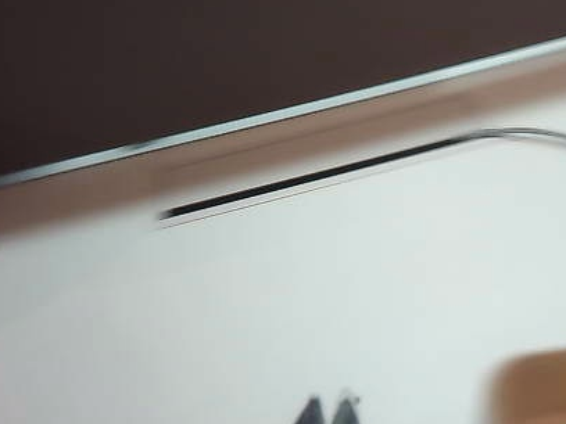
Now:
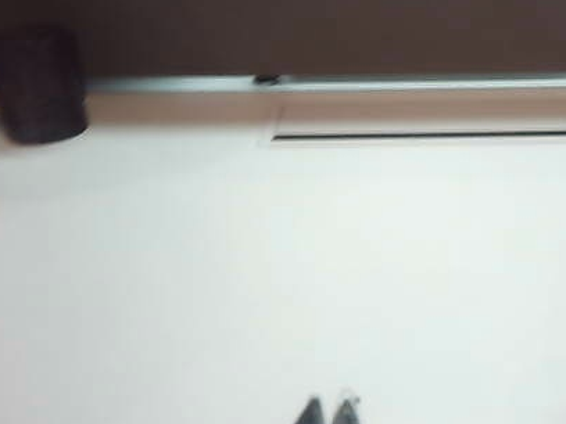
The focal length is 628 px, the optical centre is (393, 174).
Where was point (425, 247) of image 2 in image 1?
[308, 319]
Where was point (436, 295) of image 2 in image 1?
[321, 372]
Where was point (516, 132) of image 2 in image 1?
[377, 158]
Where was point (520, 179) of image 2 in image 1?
[383, 217]
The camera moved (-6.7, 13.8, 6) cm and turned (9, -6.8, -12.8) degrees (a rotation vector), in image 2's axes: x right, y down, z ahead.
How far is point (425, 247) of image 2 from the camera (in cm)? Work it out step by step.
Match in image 1: (308, 319)
Lens distortion: small
With the camera's turn undone = (308, 319) rotated by (-9, 6.8, 12.8) degrees = (338, 409)
Shift in y = 409 − 247 = 162 px
Pixels from centre = 409 − 174 = 235 px
Depth = (focal length × move down − pixels from centre × move ahead) ÷ shift = (628 × 13.8 − 235 × 6) ÷ 162 = (8666.4 − 1410) ÷ 162 = 7256.4 ÷ 162 = 44.8 cm
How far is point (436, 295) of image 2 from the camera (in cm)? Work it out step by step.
Match in image 1: (321, 372)
Lens distortion: small
With the camera's turn undone = (321, 372) rotated by (-9, 6.8, 12.8) degrees = (338, 469)
Shift in y = 469 − 295 = 174 px
Pixels from centre = 469 − 174 = 295 px
Depth = (focal length × move down − pixels from centre × move ahead) ÷ shift = (628 × 13.8 − 295 × 6) ÷ 174 = (8666.4 − 1770) ÷ 174 = 6896.4 ÷ 174 = 39.6 cm
